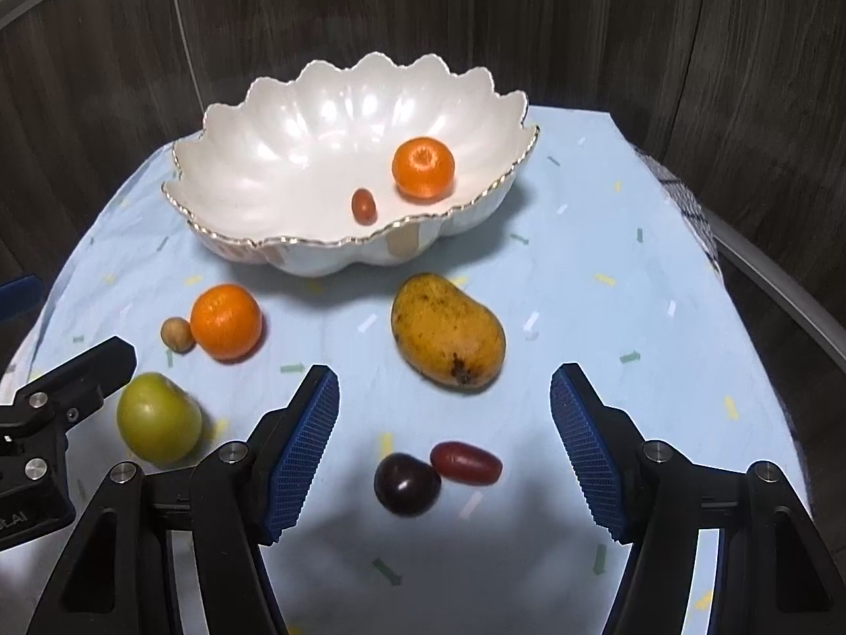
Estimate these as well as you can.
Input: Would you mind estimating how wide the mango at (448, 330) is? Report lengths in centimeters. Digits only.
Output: 4.6
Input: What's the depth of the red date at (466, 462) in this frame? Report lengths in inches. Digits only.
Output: 6.4
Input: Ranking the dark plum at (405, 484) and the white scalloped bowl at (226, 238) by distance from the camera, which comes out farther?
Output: white scalloped bowl
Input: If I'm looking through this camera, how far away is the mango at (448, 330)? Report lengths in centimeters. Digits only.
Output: 19.1
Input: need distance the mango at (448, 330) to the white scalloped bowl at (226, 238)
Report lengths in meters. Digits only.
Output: 0.129
